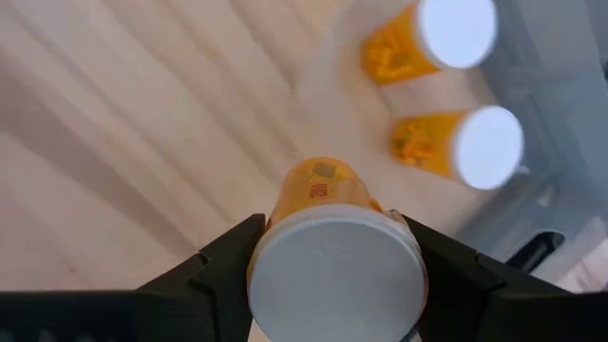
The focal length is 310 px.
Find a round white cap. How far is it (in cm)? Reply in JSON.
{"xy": [488, 137], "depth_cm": 16.3}
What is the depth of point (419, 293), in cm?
7.2
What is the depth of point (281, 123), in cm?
20.2
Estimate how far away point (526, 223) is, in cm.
25.7
